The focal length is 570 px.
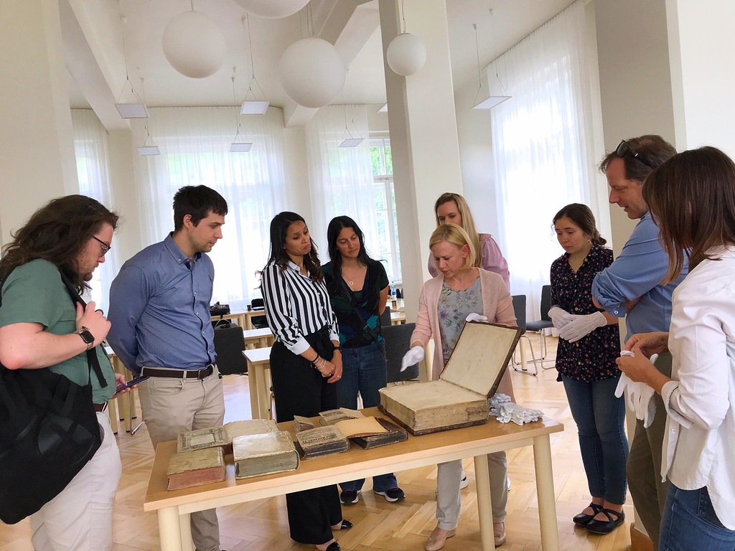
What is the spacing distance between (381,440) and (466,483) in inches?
72.7

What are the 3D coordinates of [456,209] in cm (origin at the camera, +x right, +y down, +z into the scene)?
(49, -37, 317)

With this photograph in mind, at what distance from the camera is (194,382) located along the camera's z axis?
2340 mm

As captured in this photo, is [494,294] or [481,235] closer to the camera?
[494,294]

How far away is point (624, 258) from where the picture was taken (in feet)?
6.62

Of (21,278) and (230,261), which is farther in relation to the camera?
(230,261)

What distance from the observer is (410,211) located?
4.82 meters

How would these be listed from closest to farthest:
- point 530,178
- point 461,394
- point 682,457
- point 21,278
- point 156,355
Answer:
point 682,457 → point 21,278 → point 461,394 → point 156,355 → point 530,178

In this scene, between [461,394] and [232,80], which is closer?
[461,394]

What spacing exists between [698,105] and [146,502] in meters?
2.33

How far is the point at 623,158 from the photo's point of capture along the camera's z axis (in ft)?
6.57

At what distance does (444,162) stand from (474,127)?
5.99m

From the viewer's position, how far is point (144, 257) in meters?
2.29

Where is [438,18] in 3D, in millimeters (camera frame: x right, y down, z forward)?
(583, -2102, 4668)

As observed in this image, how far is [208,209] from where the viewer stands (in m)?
2.36

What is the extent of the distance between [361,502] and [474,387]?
5.33ft

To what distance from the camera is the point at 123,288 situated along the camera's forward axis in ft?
7.34

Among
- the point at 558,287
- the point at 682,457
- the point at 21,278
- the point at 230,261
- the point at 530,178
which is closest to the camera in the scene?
the point at 682,457

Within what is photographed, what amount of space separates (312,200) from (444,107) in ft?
20.7

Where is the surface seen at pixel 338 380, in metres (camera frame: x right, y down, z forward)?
(-0.15, 0.54, 2.95)

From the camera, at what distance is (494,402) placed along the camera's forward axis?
76.1 inches

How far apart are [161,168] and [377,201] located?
4122mm

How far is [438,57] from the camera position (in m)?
4.64
